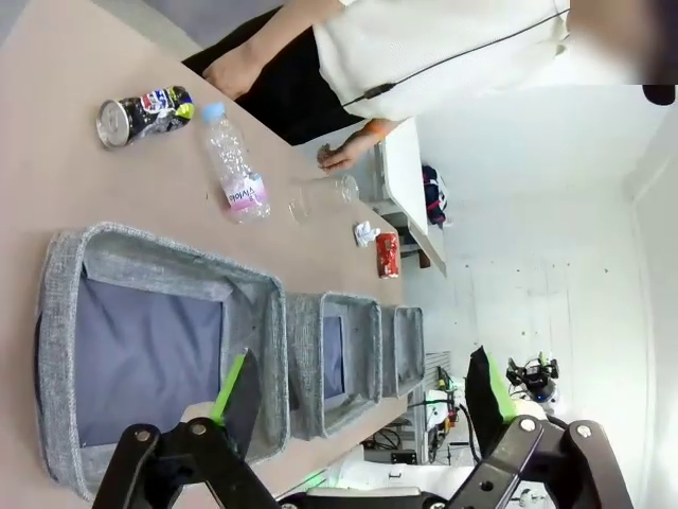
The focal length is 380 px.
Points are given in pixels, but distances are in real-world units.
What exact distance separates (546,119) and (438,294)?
81.07 inches

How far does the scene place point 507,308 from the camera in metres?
3.383

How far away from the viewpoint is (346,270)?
2.829 feet

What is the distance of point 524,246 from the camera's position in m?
3.391

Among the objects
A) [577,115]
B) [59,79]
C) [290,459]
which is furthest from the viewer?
[577,115]

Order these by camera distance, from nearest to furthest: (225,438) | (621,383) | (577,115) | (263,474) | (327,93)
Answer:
1. (225,438)
2. (263,474)
3. (327,93)
4. (577,115)
5. (621,383)

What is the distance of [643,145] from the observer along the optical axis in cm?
216.9

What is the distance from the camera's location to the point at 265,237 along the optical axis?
58.8cm

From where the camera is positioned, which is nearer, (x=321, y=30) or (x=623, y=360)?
(x=321, y=30)

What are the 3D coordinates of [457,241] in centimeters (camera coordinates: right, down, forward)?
(111.9, -19.0, 371.9)

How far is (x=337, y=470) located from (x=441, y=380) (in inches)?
62.94

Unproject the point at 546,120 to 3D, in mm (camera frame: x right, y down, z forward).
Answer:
(1305, -906, 2142)

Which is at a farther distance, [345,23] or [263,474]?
[345,23]

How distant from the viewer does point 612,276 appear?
9.647 ft

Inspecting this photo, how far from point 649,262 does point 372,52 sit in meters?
3.313

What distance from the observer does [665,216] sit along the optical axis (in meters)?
2.188

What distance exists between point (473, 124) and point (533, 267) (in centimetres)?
168.5

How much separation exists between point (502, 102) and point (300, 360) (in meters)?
2.099

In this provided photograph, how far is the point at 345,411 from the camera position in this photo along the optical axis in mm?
661

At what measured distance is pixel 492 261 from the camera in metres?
3.522

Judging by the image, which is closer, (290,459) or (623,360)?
(290,459)

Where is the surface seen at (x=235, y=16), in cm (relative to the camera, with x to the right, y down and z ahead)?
(-48.5, -108.5, 142.3)

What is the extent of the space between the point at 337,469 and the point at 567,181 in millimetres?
3075
